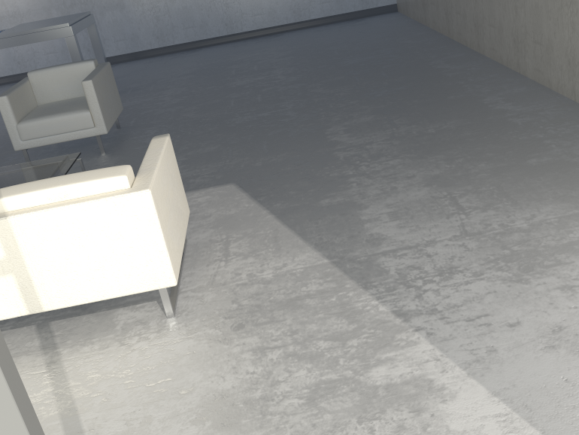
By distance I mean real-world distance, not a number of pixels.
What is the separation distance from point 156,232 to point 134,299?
0.53 metres

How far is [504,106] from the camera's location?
4.72m

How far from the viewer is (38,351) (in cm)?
283

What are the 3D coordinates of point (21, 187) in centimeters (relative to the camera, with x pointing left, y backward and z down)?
(108, -273, -12)

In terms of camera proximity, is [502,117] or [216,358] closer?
[216,358]

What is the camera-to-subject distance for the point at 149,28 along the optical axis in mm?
9593

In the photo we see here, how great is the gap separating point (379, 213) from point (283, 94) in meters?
3.04

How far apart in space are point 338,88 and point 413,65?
0.85 metres

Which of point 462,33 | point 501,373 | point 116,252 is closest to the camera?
point 501,373

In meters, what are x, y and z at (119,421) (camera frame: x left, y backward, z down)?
(0.58, -2.31, 0.69)

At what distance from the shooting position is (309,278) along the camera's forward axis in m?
2.96

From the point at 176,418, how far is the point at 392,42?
619 cm

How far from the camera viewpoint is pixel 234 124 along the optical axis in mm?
5562

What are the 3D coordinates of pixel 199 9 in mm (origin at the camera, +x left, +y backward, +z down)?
(1275, -9532, -2959)

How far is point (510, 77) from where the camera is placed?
538 centimetres

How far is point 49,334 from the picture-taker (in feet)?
9.65

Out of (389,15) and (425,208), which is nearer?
(425,208)

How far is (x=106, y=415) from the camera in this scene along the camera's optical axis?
235 centimetres

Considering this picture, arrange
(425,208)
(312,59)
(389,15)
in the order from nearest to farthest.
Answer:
(425,208)
(312,59)
(389,15)

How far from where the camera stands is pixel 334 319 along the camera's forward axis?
104 inches

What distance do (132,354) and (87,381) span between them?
0.20m

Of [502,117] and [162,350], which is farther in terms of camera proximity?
[502,117]

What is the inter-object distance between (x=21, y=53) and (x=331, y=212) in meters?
7.62
